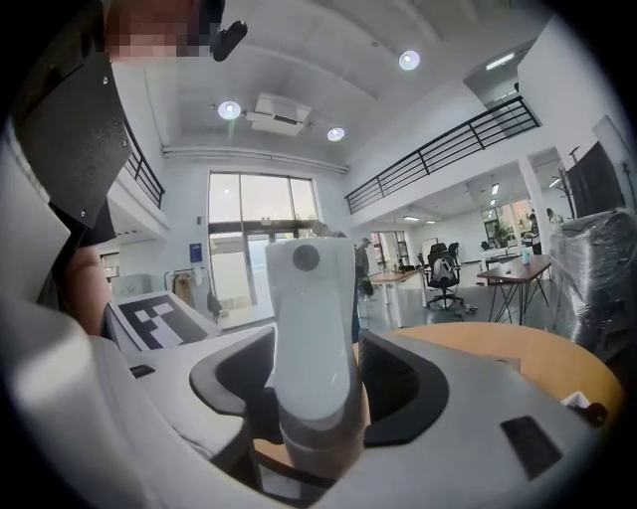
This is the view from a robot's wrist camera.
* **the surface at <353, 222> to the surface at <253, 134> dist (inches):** 244.3
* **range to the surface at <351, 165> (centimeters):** 704.5
